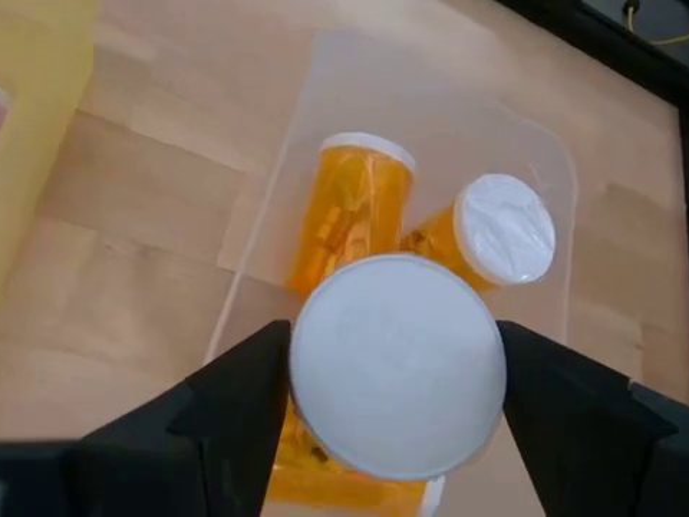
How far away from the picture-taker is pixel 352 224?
182 mm

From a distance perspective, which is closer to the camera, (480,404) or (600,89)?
(480,404)

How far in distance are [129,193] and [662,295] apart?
1.076 feet

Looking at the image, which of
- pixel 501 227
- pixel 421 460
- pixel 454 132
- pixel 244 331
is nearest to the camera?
pixel 421 460

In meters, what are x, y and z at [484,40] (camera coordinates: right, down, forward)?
(0.092, -0.144, 0.303)

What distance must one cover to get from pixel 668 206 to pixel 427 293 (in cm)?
33.0

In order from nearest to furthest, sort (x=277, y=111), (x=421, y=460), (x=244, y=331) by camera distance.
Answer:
(x=421, y=460) → (x=244, y=331) → (x=277, y=111)

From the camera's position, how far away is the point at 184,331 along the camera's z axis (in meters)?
0.19

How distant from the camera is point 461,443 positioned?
8.6cm

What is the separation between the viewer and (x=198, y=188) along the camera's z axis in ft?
0.68

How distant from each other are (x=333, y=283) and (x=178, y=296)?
0.12 m

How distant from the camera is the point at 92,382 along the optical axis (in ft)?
0.57

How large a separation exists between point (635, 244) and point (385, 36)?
21.4 centimetres

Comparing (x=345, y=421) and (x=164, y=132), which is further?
(x=164, y=132)

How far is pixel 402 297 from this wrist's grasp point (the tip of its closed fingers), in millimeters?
19

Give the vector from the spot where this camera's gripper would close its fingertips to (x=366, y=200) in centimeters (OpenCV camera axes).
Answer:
(-0.5, -4.1, 7.2)

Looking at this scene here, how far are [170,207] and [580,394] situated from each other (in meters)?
0.17

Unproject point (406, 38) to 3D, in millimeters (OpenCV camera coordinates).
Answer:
(37, -132, 277)

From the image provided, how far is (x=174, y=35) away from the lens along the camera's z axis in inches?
8.69

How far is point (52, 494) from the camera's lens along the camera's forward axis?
3.6 cm

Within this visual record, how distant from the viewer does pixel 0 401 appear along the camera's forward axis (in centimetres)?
16.2

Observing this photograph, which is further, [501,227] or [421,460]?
[501,227]

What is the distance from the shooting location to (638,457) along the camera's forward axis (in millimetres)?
60

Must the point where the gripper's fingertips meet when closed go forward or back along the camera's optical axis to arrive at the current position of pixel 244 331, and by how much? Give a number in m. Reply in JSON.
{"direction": "forward", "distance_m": 0.089}

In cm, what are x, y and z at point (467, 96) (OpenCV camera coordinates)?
(7.6, -9.9, 28.4)

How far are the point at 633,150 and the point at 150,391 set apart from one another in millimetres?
352

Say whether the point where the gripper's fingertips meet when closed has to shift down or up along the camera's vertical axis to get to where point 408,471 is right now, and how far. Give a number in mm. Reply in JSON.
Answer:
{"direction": "down", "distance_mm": 21}
